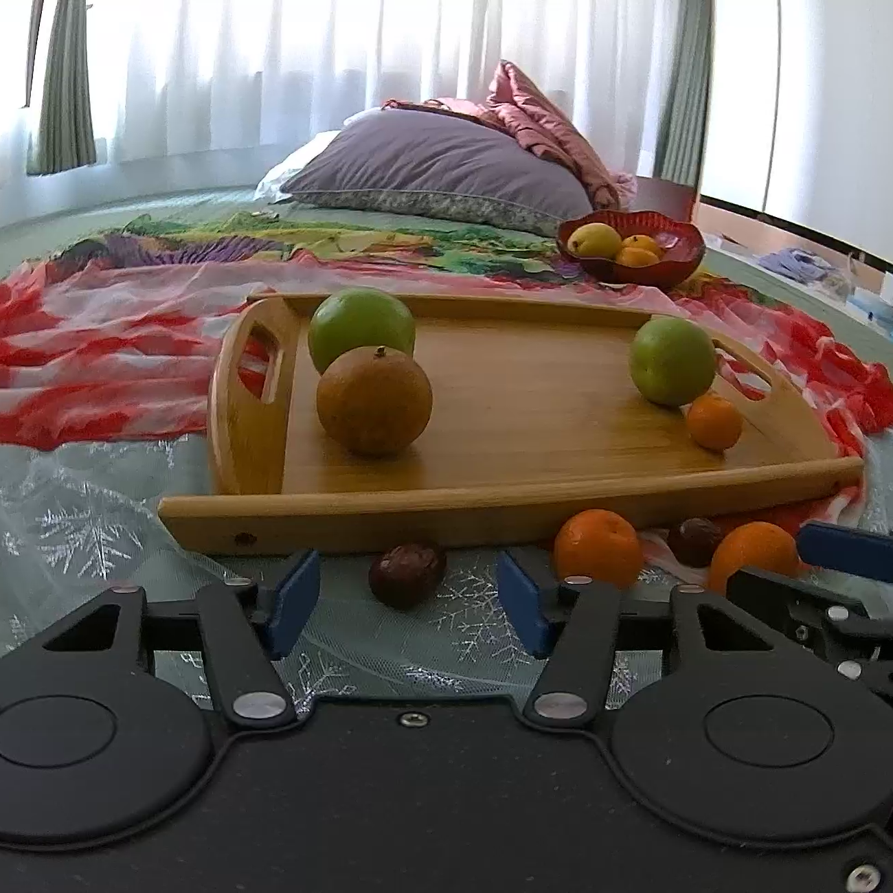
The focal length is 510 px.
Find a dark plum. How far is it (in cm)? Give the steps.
Pixel: (406, 574)
Opposite edges: (394, 548), (424, 601)
Size in pixels = sqrt((424 - 394)^2 + (601 - 548)^2) = 61 px
Physical size: about 2.1 cm
Depth = focal length * physical size / size in pixels = 510 * 2.1 / 61 = 17.6 cm
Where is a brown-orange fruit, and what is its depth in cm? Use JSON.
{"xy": [375, 402], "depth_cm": 21.6}
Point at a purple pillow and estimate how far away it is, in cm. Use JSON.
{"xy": [444, 165], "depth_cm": 96.0}
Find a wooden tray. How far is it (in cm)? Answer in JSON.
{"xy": [554, 426], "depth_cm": 27.3}
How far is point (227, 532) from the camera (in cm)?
17.4
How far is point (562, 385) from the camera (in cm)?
31.8
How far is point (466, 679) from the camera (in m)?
0.146
